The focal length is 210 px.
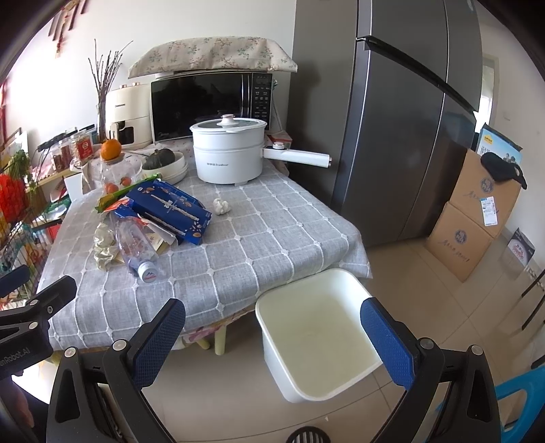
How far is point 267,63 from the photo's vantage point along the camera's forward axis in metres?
0.539

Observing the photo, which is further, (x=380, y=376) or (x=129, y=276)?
(x=380, y=376)

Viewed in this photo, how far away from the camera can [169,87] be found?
51.3 cm

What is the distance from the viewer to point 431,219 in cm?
91.2

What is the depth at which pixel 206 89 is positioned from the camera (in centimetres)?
56.9

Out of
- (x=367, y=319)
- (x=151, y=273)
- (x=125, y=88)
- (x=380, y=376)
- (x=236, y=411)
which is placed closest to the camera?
(x=367, y=319)

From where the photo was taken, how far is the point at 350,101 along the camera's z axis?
0.497 metres

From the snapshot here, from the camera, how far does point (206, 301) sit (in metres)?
0.308

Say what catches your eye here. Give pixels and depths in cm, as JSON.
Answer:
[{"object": "bottle", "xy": [136, 247], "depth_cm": 30.1}, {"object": "white bin", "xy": [317, 337], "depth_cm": 52.7}, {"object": "fridge", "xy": [392, 119], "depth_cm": 49.5}]

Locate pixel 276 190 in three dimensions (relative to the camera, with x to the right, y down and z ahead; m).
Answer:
(0.007, -0.138, 0.588)

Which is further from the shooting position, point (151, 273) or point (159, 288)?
point (159, 288)

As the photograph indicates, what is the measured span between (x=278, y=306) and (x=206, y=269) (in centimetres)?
16.2

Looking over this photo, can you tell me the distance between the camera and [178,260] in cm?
35.9

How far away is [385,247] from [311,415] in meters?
0.783

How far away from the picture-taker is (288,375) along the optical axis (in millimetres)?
258

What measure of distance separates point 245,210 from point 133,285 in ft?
1.005

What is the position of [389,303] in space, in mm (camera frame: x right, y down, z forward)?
(420, 233, 659)

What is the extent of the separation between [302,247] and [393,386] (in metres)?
0.507
